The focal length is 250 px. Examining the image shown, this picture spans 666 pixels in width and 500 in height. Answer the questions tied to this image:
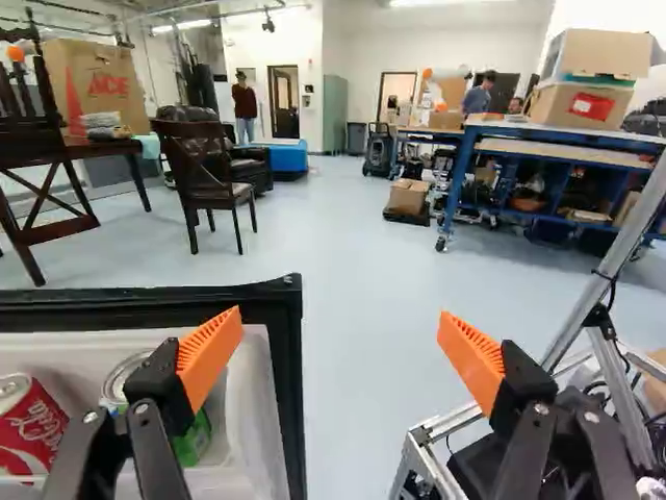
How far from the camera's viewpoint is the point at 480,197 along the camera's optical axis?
6.740 feet

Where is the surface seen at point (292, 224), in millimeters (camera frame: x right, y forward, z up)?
(-516, 2503, 350)

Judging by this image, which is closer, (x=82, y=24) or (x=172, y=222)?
(x=172, y=222)

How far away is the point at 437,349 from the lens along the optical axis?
3.947 feet

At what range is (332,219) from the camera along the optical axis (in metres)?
2.690

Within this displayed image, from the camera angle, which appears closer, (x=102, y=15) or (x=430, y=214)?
(x=430, y=214)

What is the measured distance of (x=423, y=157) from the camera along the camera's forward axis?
4.509 meters

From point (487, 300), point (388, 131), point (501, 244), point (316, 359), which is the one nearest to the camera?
point (316, 359)

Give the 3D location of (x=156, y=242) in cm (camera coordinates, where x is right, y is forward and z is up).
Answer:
(-155.0, 203.5, 14.1)

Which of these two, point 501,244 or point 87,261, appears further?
point 501,244

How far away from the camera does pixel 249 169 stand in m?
2.929

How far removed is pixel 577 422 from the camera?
100 millimetres

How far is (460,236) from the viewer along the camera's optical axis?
2.450 m

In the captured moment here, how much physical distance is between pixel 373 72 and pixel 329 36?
1403 mm

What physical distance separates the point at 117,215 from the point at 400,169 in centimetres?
422.3

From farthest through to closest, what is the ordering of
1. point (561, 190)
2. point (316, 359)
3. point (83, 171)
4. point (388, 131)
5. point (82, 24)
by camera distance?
point (82, 24), point (388, 131), point (83, 171), point (561, 190), point (316, 359)

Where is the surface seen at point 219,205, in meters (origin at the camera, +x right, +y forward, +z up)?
(-0.894, 1.770, 0.382)

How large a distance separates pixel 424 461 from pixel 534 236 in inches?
108.34

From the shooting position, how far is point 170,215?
8.477 feet

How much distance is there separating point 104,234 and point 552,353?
116.82 inches

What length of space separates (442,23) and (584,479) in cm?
858.1

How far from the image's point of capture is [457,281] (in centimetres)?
173.3

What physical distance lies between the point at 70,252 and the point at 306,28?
6.907 metres
